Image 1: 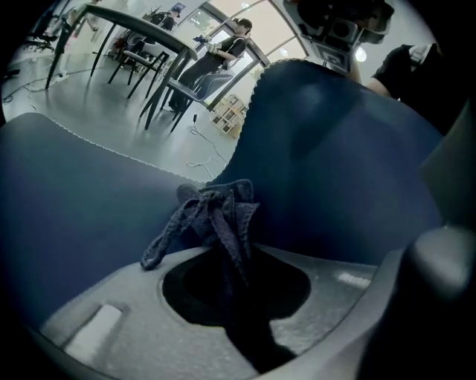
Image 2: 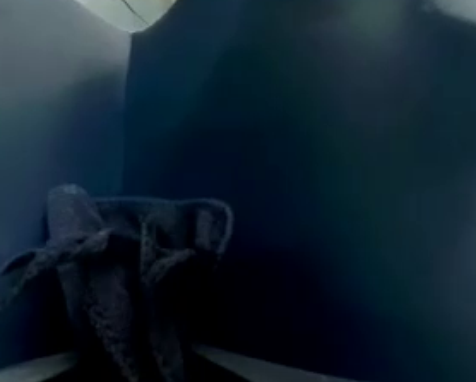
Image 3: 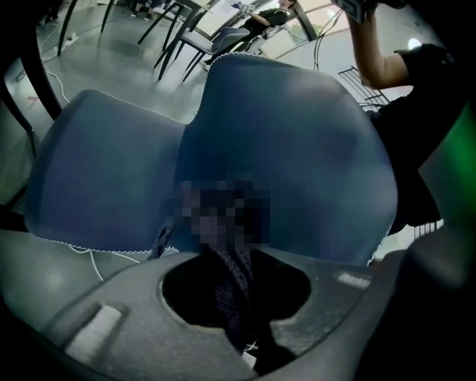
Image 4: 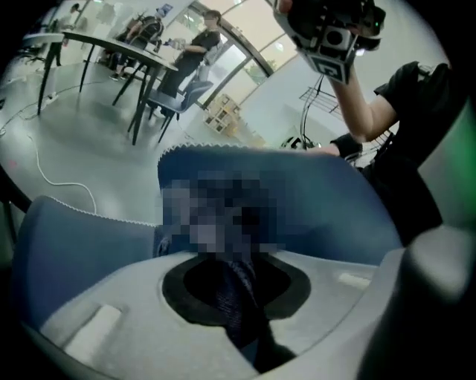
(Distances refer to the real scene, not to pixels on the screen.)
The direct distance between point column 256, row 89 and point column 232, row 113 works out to 199.3 centimeters.
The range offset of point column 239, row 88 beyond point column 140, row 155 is 224.6 centimeters.
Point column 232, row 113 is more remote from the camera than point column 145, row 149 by 153.7 centimeters.
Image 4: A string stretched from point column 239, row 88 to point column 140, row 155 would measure 396.8 centimeters.
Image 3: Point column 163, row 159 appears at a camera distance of 26.7 centimeters.
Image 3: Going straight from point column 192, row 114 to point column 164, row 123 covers 88.3 centimeters.
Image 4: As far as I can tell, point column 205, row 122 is 244.2 centimeters from the camera.
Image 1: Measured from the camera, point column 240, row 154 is 15.2 centimeters away.
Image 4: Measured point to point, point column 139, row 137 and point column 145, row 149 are 19.1 centimeters apart.
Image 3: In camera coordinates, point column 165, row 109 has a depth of 75.2 centimeters.
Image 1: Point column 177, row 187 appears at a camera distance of 14.9 centimeters.
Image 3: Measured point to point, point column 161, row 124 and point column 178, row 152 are 10.2 centimeters apart.
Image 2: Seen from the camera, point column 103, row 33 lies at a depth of 20.3 centimeters.
